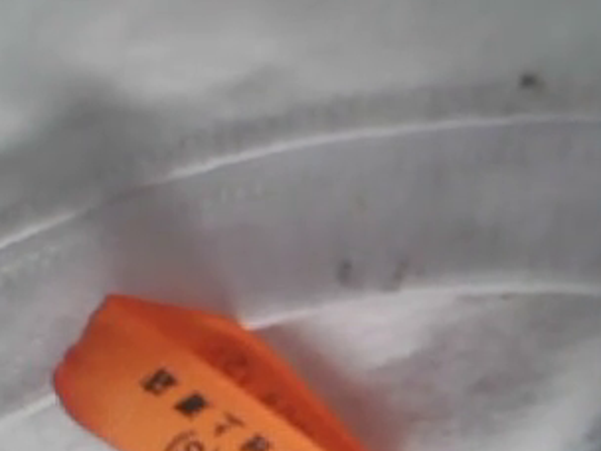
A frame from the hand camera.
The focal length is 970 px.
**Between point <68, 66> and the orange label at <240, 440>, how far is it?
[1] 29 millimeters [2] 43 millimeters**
[2] 43 millimeters

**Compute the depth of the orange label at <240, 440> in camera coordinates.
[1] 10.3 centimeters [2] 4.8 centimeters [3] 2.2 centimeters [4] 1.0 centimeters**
[1] 10.3 centimeters

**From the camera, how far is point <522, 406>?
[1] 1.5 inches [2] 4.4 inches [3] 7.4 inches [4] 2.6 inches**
[2] 4.4 inches

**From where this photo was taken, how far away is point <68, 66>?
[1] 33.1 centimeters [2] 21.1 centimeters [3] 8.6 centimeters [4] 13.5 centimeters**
[3] 8.6 centimeters

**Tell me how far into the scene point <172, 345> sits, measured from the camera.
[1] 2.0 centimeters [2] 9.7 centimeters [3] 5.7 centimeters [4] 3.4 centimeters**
[2] 9.7 centimeters

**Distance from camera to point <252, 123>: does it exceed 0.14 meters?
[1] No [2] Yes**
[1] No

